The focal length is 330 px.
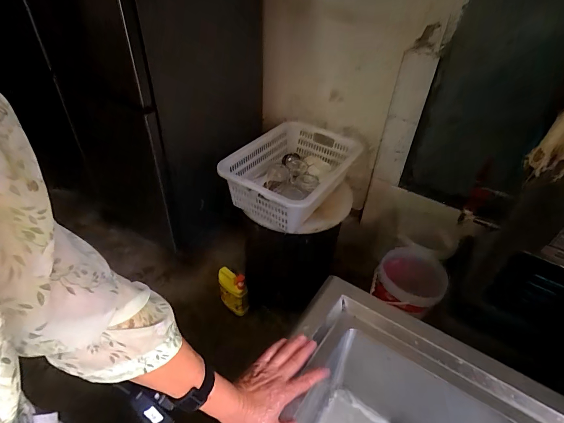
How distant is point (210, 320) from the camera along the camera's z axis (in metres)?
1.458

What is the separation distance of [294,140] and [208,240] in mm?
606

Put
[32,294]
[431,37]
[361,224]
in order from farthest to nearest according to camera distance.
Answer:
[361,224] → [431,37] → [32,294]

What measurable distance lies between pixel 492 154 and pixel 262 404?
4.004 ft

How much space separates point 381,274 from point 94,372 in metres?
1.051

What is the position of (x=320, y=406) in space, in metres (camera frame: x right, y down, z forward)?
(0.089, 0.449, 0.752)

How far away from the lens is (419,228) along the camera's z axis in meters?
1.450

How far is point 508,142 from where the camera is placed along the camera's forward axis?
45.56 inches

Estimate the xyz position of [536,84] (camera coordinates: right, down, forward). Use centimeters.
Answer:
(77.3, -38.7, 99.4)

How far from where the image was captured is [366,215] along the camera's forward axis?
1.715 metres

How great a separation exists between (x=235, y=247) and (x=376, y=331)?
956mm

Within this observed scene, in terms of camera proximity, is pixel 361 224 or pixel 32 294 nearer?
pixel 32 294

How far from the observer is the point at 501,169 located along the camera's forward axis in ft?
4.024

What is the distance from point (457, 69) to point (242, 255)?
1111 millimetres

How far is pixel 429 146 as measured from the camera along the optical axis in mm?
1351

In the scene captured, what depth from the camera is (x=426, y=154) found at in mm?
1375

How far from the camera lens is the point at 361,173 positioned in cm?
168.0

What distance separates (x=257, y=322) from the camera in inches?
56.80

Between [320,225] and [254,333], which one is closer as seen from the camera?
[320,225]

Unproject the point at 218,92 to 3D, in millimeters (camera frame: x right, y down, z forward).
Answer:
(-256, -480, 1318)

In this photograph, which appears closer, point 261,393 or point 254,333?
point 261,393

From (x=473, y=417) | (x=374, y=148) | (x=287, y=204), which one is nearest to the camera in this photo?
(x=473, y=417)

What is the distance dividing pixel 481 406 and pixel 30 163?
0.857m
